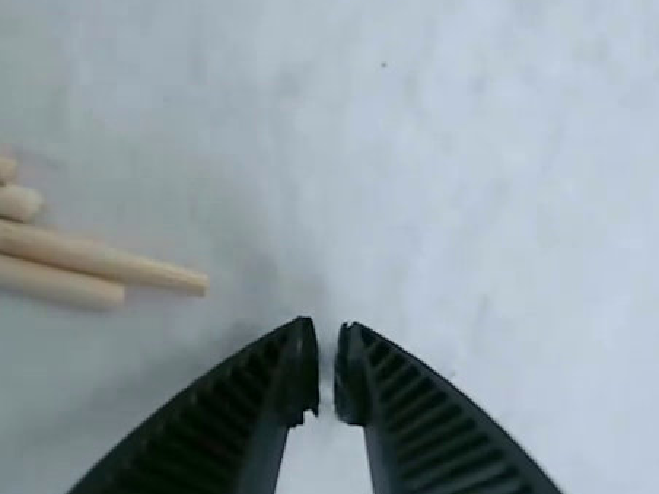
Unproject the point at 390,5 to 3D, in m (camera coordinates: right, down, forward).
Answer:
(0.013, -0.052, 0.145)

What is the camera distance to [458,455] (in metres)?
0.09

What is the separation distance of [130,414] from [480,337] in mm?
81

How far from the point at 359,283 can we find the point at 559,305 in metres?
0.05

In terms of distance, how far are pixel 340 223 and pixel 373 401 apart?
0.05m

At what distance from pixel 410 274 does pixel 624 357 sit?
0.216 feet

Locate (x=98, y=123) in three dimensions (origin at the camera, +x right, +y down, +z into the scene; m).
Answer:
(-0.044, -0.024, 0.128)

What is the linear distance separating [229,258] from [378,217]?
1.34 inches

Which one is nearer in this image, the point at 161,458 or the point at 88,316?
the point at 161,458

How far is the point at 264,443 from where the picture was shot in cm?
10.5

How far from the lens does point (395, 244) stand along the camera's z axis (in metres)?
0.15

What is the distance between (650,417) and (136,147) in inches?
5.80

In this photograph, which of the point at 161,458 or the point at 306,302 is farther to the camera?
the point at 306,302

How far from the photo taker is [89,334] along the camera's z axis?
0.14m

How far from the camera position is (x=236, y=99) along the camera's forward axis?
0.444 feet

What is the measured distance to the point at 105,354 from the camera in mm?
136

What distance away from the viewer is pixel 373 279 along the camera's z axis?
0.487ft

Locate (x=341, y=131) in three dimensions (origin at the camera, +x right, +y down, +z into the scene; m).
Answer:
(0.003, -0.025, 0.143)

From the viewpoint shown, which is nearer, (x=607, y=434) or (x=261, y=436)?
(x=261, y=436)

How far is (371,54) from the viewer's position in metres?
0.14

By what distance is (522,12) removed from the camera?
0.506ft
